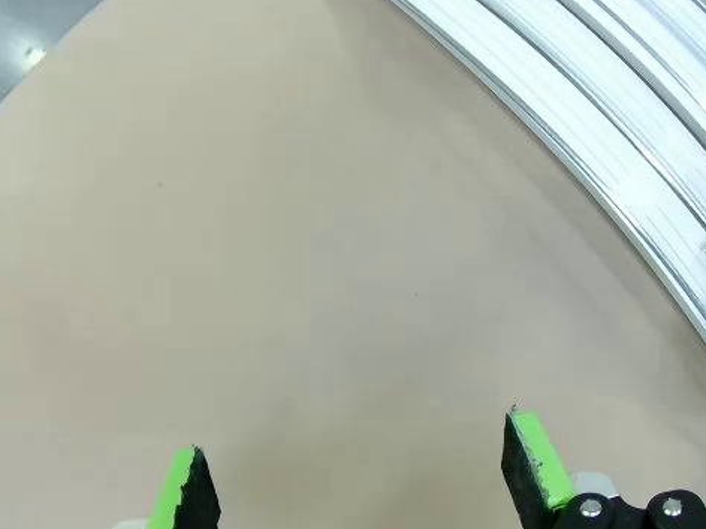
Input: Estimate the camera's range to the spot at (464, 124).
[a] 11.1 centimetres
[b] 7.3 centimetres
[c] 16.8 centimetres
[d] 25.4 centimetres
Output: d
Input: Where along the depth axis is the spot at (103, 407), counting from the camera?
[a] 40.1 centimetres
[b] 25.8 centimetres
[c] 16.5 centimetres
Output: b
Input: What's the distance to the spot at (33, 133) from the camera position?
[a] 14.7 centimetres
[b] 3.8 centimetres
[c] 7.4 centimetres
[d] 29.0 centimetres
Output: d
